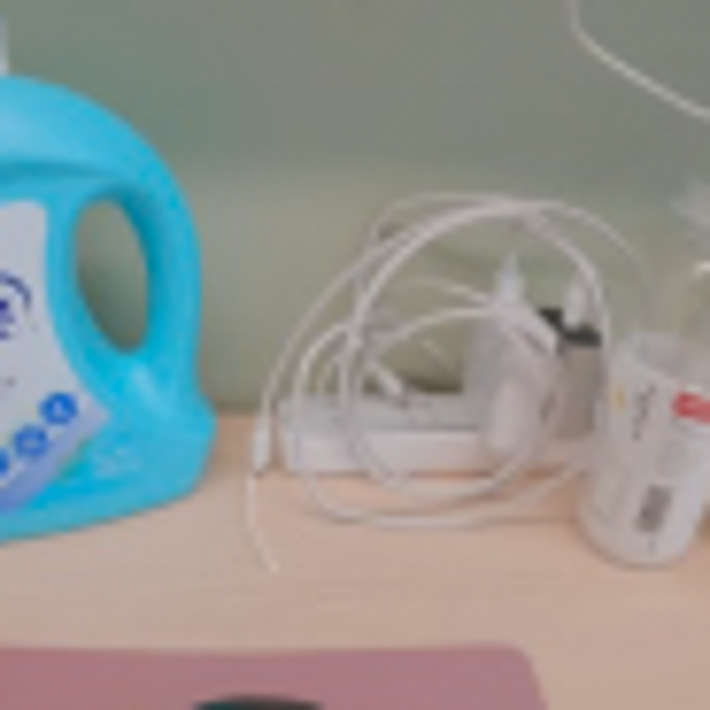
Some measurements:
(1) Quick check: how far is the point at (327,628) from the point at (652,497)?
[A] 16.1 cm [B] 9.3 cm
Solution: [A]
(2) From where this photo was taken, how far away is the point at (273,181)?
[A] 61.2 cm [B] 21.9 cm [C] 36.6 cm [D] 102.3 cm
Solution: [C]
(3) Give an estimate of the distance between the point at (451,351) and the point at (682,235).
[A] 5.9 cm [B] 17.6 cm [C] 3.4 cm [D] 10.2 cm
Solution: [B]
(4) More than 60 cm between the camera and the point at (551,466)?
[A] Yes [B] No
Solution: [B]
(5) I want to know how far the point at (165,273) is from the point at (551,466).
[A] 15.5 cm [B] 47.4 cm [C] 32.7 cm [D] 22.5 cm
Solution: [D]
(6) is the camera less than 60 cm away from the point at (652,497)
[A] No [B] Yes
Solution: [B]
